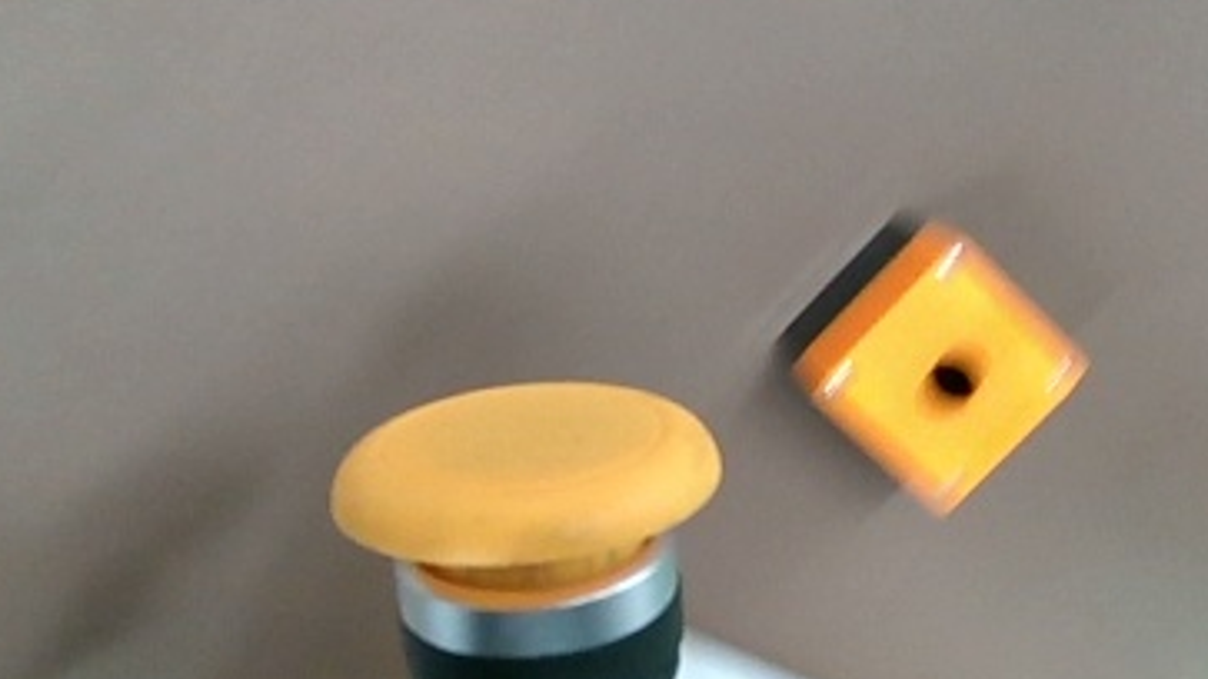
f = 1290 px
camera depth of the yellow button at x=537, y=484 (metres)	0.130
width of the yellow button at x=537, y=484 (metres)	0.040
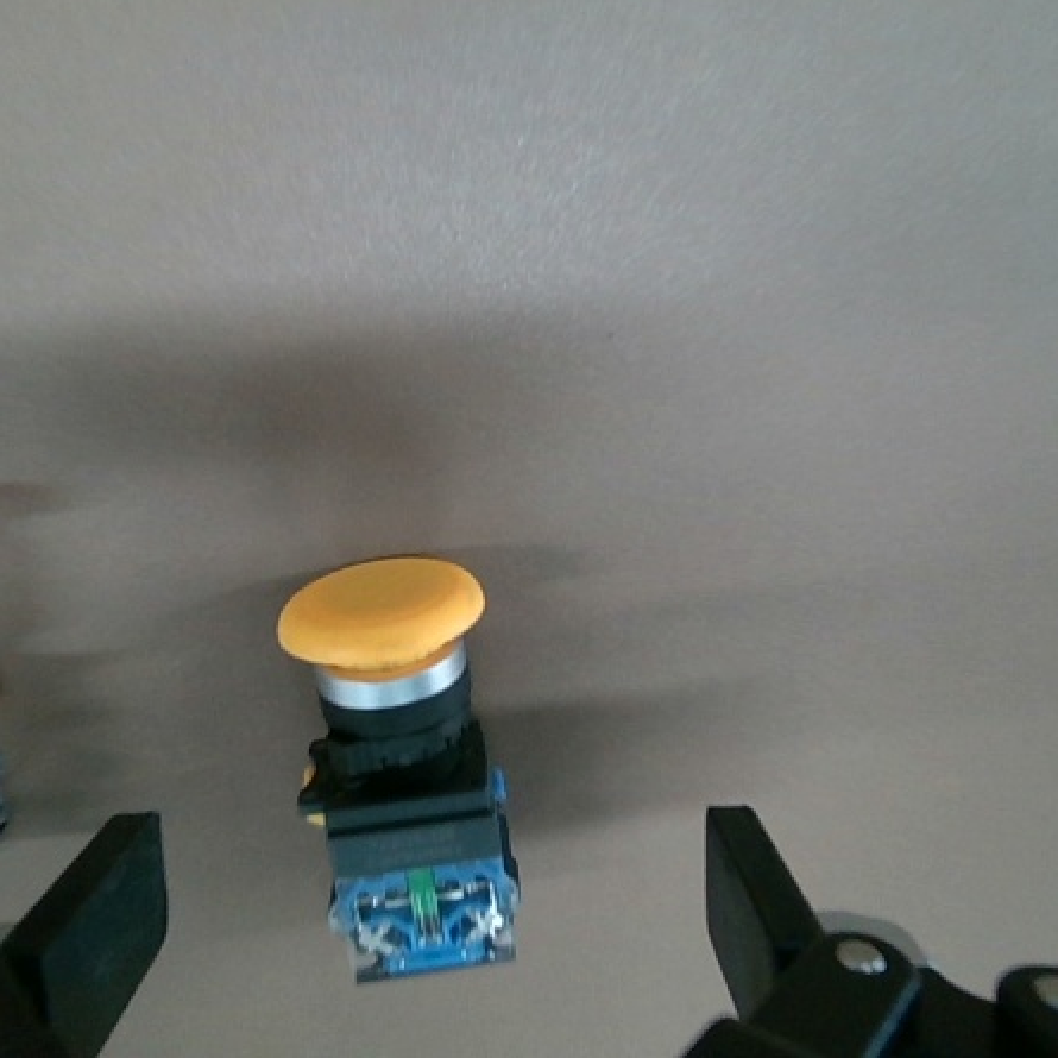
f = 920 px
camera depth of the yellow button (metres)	0.173
